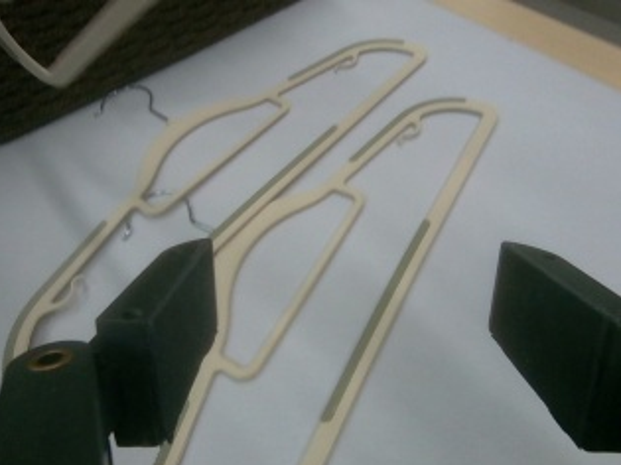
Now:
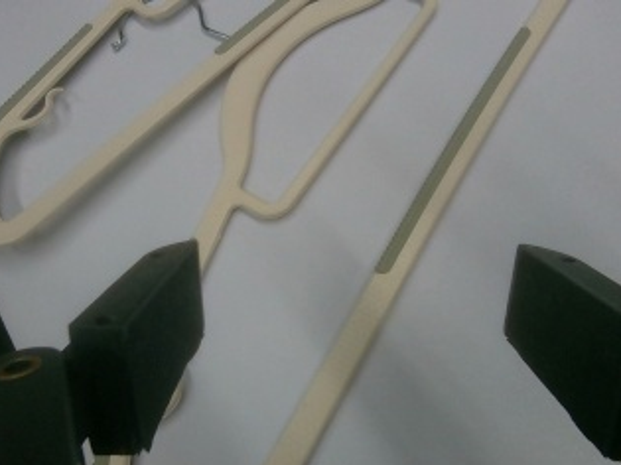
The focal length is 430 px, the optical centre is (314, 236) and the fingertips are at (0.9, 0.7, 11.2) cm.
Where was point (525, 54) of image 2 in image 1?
[428, 238]
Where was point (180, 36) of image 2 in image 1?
[173, 227]
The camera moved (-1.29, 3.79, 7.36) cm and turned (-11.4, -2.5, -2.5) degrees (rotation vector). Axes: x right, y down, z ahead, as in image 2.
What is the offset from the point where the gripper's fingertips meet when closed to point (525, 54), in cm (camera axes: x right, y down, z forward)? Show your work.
Match in image 1: (428, 238)
Lens distortion: small
Without the rotation = (428, 238) rotated by (11.4, 2.5, 2.5) degrees = (452, 156)
Parallax in y = 156 - 54 = 102 px
Pixels from centre = 156 - 236 = -80 px
Depth = (focal length * move down - pixels from centre * move ahead) / parallax = (430 * 3.79 - (-80) * 7.36) / 102 = (1629.7 - (-588.8)) / 102 = 2218.5 / 102 = 21.8 cm
Right of the camera = (x - centre x) * depth / focal length = (525 - 314) * 21.8 / 430 = 10.7 cm
Down from the camera = (y - centre y) * depth / focal length = (54 - 236) * 21.8 / 430 = -9.2 cm
From the fingertips = (right, down, depth) - fingertips = (10.7, -9.2, 21.8) - (0.9, 0.7, 11.2) = (9.8, -9.9, 10.6) cm
If I closed now, would that point be between the fingertips? no
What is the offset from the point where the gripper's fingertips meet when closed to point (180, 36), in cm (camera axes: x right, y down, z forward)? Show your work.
Match in image 1: (173, 227)
Lens distortion: small
Without the rotation = (173, 227) rotated by (11.4, 2.5, 2.5) degrees = (193, 135)
Parallax in y = 135 - 36 = 99 px
Pixels from centre = 135 - 236 = -101 px
Depth = (focal length * move down - pixels from centre * move ahead) / parallax = (430 * 3.79 - (-101) * 7.36) / 99 = (1629.7 - (-743.36)) / 99 = 2373.06 / 99 = 24.0 cm
Right of the camera = (x - centre x) * depth / focal length = (180 - 314) * 24.0 / 430 = -7.5 cm
Down from the camera = (y - centre y) * depth / focal length = (36 - 236) * 24.0 / 430 = -11.2 cm
From the fingertips = (right, down, depth) - fingertips = (-7.5, -11.2, 24.0) - (0.9, 0.7, 11.2) = (-8.4, -11.9, 12.8) cm
If I closed now, would that point be between the fingertips? no
